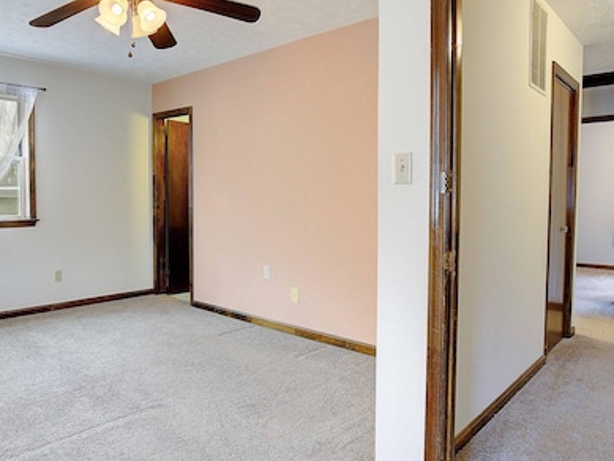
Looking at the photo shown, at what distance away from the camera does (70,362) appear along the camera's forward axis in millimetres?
3073

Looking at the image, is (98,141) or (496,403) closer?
(496,403)

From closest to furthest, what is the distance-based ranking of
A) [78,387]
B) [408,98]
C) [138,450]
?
[408,98], [138,450], [78,387]

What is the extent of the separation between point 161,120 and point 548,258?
3825mm

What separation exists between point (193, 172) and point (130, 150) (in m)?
0.82

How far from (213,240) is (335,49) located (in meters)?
2.10

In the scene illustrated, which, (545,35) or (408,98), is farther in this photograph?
(545,35)

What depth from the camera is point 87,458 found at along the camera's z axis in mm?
1987

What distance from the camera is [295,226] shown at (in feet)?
13.2

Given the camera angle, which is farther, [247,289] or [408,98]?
[247,289]

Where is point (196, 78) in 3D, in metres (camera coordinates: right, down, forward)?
(-1.10, -1.51, 4.63)

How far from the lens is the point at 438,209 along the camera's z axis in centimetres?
171

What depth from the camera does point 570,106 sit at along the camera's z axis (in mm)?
4089

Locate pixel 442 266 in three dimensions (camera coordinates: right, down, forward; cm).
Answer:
(44, 12, 172)

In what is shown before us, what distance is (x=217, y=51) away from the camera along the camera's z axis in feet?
13.1

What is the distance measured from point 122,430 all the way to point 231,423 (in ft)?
1.73

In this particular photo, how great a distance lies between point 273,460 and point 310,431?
0.32 m

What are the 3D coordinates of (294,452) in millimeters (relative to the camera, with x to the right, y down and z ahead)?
(-69, 971, 2175)

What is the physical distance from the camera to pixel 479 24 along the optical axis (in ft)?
7.39

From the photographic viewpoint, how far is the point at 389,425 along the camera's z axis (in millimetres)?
1895

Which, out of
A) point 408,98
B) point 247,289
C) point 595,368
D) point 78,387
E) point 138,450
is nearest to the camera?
point 408,98

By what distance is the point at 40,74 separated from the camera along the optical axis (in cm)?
413

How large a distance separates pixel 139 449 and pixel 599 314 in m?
4.56
